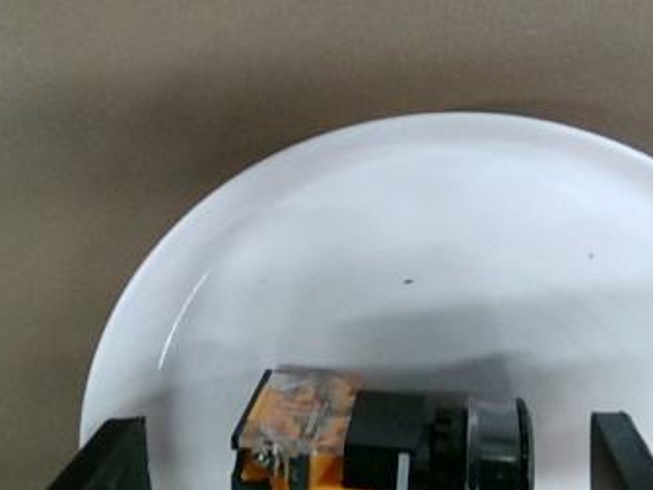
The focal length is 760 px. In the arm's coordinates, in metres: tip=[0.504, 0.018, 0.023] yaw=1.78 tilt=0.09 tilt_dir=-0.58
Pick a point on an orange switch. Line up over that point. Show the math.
Orange switch: at (376, 473)
Going straight down, the gripper lands at: (379, 380)
Gap right in the image: about 0.002 m
Gap up in the image: about -0.012 m
Image right, in the arm's axes = (cos(yaw), sin(yaw)) = (cos(1.78), sin(1.78)) = (-0.208, 0.978)
Image up, in the arm's axes = (-sin(yaw), cos(yaw)) = (-0.978, -0.208)
Move = gap right * image right + gap up * image up = 0.002 * (-0.208, 0.978) + (-0.012) * (-0.978, -0.208) = (0.011, 0.004) m
Goal = tip + move = (0.504, 0.018) + (0.011, 0.004) = (0.515, 0.022) m
Distance to move = sqrt(0.011^2 + 0.004^2) = 0.012 m
Already lined up (within 0.02 m)? 0.012 < 0.02, so yes
